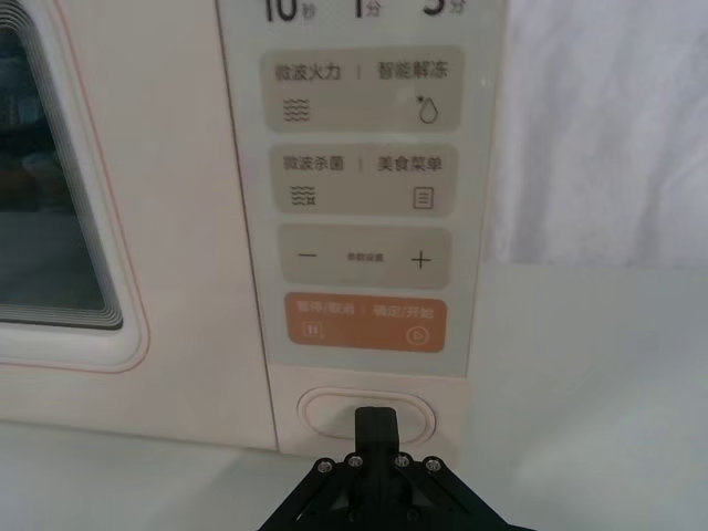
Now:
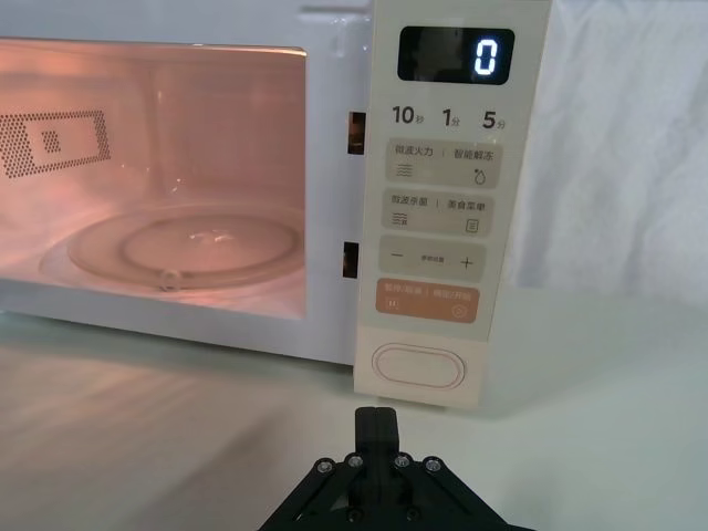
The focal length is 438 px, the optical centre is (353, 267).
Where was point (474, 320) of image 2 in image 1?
[442, 347]
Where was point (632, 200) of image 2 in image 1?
[646, 146]
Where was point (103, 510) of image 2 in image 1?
out of view
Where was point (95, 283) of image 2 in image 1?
out of view
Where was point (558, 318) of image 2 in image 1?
[564, 302]
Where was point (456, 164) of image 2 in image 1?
[383, 90]
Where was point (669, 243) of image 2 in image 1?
[694, 196]
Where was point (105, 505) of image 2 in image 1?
out of view
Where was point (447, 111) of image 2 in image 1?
out of view
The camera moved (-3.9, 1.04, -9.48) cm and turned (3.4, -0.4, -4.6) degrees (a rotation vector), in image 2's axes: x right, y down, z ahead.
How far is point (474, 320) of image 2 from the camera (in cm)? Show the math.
Same point in image 1: (442, 347)
Lens distortion: small
With the camera's turn undone = (442, 347) rotated by (-3.4, 0.4, 4.6) degrees = (439, 381)
Disparity in y = 381 − 320 = 61 px
Pixels from centre = 381 − 267 = 114 px
Depth = (focal length × move down − pixels from centre × move ahead) ÷ disparity = (438 × 1.04 − 114 × (-9.48)) ÷ 61 = (455.52 − (-1080.72)) ÷ 61 = 1536.24 ÷ 61 = 25.2 cm
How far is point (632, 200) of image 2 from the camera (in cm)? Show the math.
Same point in image 1: (646, 146)
Lens distortion: small
With the camera's turn undone = (646, 146) rotated by (-3.4, 0.4, 4.6) degrees = (654, 197)
Disparity in x = 654 − 632 = 22 px
Pixels from centre = 654 − 353 = 301 px
Depth = (focal length × move right − pixels from centre × move ahead) ÷ disparity = (438 × (-3.9) − 301 × (-9.48)) ÷ 22 = (-1708.2 − (-2853.48)) ÷ 22 = 1145.28 ÷ 22 = 52.1 cm
